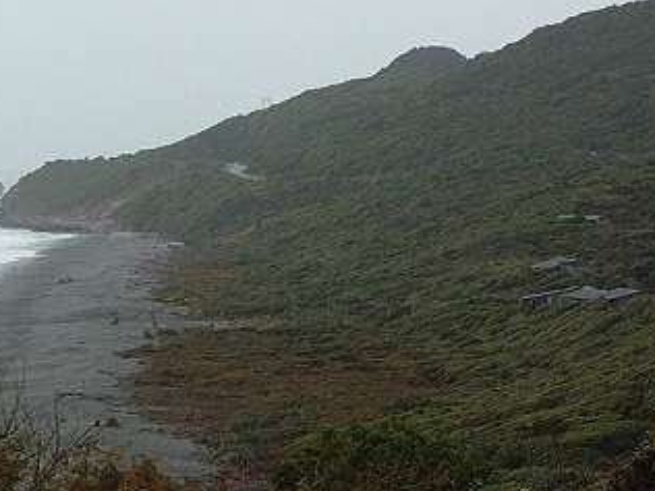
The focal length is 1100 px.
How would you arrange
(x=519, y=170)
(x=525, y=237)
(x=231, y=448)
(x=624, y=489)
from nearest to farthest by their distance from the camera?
1. (x=624, y=489)
2. (x=231, y=448)
3. (x=525, y=237)
4. (x=519, y=170)

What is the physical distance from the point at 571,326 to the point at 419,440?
57.7 ft

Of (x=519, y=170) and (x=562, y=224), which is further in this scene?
(x=519, y=170)

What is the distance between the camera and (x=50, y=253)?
210 ft

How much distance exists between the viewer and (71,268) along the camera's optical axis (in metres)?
54.3

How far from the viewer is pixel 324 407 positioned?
74.2ft

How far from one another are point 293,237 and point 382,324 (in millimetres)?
26060

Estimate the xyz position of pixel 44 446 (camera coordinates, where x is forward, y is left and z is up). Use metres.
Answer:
(5.09, 1.32, -0.94)

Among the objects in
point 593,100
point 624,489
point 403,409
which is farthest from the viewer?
point 593,100

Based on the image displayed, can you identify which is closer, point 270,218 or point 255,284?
point 255,284

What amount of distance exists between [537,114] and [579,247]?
3417 cm

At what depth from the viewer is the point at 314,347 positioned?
31.9 m

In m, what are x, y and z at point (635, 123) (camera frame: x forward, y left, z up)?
(63.16, -16.92, 6.78)

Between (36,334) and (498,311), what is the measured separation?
1342 cm

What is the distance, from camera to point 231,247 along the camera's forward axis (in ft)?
208

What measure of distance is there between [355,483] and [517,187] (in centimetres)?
4740

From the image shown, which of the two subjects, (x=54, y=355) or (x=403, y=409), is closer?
(x=403, y=409)

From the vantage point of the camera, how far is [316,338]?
110 feet

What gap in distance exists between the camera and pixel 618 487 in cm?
791

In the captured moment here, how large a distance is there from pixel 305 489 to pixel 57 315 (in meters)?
31.9

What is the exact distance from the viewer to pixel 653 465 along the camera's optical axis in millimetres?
7743

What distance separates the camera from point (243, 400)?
23685mm

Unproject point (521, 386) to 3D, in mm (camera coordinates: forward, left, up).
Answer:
(23080, -3915, -2871)
